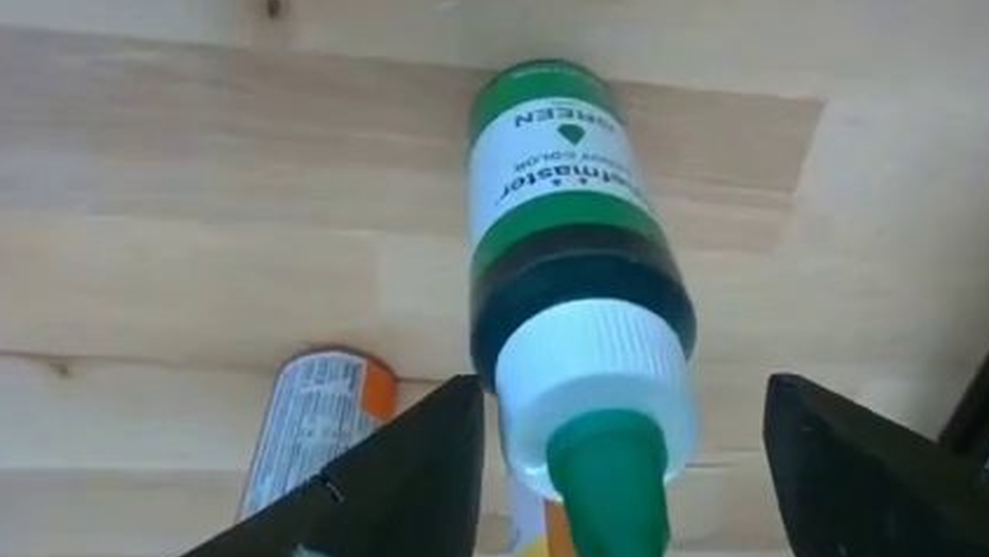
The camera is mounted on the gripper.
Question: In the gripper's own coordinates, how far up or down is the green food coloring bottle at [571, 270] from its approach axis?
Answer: up: 0.8 inches

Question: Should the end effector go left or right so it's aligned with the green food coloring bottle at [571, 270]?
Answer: left

